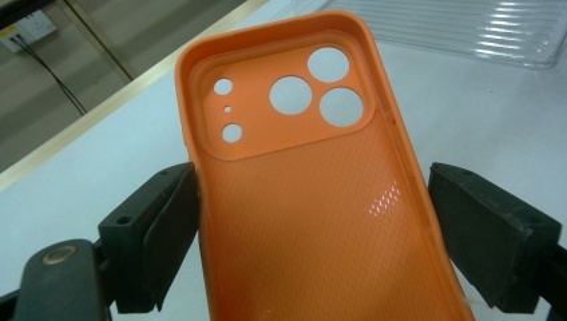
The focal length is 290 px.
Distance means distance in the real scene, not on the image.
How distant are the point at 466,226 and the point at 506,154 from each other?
139 mm

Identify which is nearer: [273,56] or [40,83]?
[273,56]

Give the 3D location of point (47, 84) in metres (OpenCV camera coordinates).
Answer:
(-0.936, -0.301, 1.140)

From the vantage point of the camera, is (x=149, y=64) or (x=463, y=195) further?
(x=149, y=64)

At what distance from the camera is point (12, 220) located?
28.5 cm

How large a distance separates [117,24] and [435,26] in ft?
4.527

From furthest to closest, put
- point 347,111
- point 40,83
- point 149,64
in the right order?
point 149,64 > point 40,83 > point 347,111

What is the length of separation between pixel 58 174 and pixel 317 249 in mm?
337

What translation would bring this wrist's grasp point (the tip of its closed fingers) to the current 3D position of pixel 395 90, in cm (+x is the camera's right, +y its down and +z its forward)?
(8.2, -6.5, 12.4)

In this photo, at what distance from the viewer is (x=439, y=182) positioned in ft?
0.270

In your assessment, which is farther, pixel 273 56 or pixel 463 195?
pixel 273 56

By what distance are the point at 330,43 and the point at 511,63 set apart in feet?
0.635

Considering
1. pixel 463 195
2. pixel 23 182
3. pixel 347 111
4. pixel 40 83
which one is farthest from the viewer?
pixel 40 83

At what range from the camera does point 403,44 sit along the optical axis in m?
0.270

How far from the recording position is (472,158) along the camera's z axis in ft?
0.597

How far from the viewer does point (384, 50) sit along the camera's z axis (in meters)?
0.274

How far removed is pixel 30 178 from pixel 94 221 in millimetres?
144

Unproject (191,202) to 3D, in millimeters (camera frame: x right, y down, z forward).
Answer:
(-27, 12, 87)

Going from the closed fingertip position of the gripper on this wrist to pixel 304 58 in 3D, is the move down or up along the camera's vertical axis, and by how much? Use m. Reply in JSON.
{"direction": "up", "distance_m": 0.045}

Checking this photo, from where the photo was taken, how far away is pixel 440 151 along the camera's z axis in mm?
192

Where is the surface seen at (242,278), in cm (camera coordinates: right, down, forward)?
(-1.2, 3.6, 8.7)

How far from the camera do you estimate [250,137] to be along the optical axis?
0.100m

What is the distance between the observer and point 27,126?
114.6 cm

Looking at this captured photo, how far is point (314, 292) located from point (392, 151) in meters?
0.050

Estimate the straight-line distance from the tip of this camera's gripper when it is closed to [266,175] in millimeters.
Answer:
23

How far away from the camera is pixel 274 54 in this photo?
0.107m

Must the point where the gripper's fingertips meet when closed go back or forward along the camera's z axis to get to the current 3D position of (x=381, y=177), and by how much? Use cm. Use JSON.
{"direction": "back", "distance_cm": 2.1}
